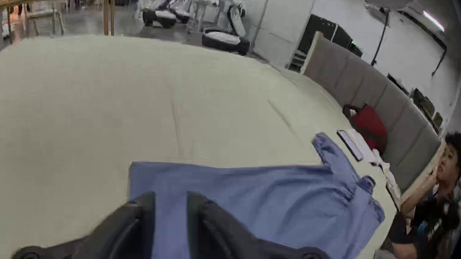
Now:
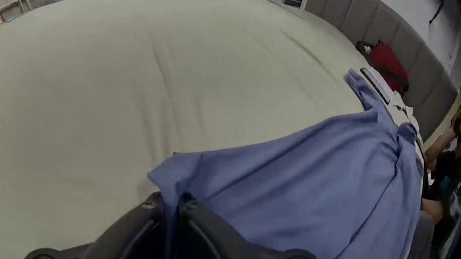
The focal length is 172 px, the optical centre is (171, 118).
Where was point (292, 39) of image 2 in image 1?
[273, 107]
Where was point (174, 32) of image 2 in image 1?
[184, 95]
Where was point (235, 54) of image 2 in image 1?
[221, 118]
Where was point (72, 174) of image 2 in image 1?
[117, 170]
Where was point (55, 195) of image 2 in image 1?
[105, 179]
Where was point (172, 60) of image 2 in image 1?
[180, 117]
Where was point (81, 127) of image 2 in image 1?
[123, 147]
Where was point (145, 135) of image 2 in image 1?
[158, 159]
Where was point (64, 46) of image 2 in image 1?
[107, 87]
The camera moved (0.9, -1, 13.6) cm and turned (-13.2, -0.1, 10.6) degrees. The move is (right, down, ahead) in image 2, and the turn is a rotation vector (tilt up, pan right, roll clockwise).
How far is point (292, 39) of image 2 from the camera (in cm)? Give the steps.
In image 1: (273, 107)
Lens distortion: too large to triangulate
Depth by eye: about 33.3 cm
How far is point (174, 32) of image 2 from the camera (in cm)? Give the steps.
In image 1: (184, 95)
Lens distortion: too large to triangulate
Depth by eye: about 28.1 cm
